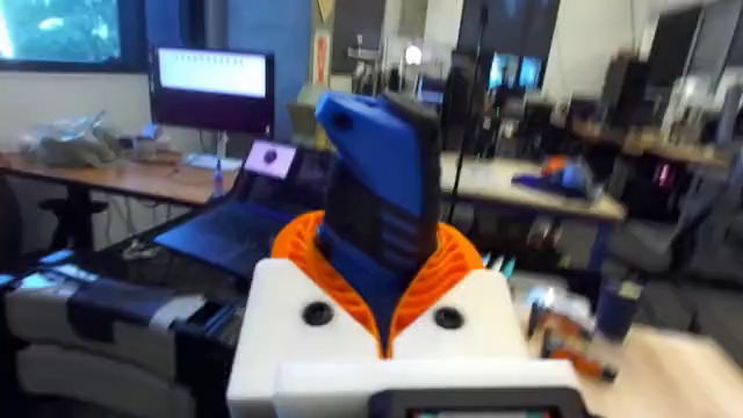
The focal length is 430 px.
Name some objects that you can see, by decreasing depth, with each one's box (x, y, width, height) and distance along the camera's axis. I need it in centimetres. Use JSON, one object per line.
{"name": "black computer monitor", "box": [648, 6, 57, 82], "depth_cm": 497.1}
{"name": "black computer monitor", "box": [150, 48, 124, 90], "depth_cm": 196.8}
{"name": "clear plastic bag", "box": [21, 111, 96, 56], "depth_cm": 167.5}
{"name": "black office chair", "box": [0, 178, 23, 95], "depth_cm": 150.7}
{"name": "black laptop", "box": [154, 140, 183, 138], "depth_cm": 117.8}

